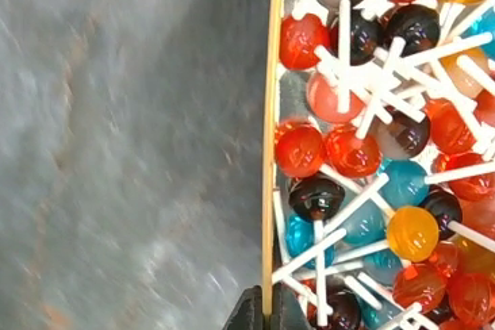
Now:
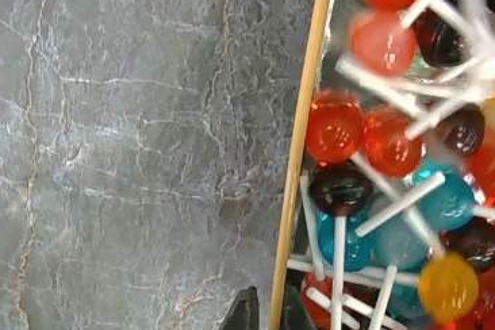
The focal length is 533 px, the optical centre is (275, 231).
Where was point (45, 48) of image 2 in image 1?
out of view
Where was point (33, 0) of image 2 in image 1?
out of view
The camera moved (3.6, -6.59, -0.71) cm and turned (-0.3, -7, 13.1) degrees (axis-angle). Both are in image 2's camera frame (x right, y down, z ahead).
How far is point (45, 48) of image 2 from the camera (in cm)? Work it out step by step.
In image 1: out of view, so can't triangulate
Depth by eye ≈ 15.5 cm
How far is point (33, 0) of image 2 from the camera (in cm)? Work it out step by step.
In image 1: out of view, so can't triangulate
Depth by eye ≈ 15.0 cm
